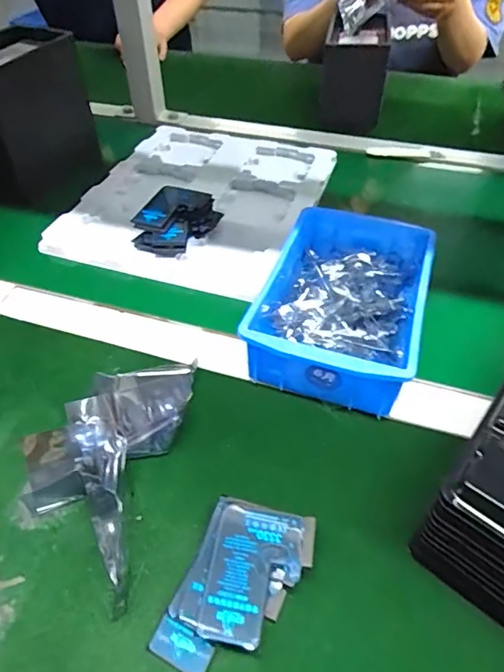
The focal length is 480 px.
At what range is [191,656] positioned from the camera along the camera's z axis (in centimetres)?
27.5

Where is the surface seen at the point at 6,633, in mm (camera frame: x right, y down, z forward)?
(-145, 176, 286)

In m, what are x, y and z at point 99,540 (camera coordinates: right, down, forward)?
(-0.101, 0.135, 0.320)

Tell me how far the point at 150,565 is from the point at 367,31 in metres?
0.78

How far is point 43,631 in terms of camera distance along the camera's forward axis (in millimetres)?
284

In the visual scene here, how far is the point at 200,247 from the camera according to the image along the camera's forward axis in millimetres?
543

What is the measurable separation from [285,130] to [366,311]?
428 millimetres

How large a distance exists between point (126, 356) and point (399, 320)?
24.7 centimetres

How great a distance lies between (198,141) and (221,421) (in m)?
0.49

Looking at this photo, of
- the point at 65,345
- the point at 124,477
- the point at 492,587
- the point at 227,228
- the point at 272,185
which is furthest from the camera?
the point at 272,185

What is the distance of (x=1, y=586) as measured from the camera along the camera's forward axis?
0.30 m

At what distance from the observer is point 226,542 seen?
0.975 feet

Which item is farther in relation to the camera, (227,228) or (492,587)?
(227,228)

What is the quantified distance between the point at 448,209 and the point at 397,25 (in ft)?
1.60

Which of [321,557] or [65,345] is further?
[65,345]

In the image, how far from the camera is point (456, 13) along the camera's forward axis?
0.83m

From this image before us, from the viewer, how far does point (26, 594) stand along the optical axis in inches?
11.80

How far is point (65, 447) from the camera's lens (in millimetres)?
332

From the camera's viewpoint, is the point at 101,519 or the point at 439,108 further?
the point at 439,108

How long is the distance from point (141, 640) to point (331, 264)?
1.104ft

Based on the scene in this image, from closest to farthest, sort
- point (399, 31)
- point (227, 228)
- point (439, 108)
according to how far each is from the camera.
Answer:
point (227, 228)
point (439, 108)
point (399, 31)

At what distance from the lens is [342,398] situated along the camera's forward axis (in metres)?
0.38

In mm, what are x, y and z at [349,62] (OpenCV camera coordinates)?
(144, -406, 695)
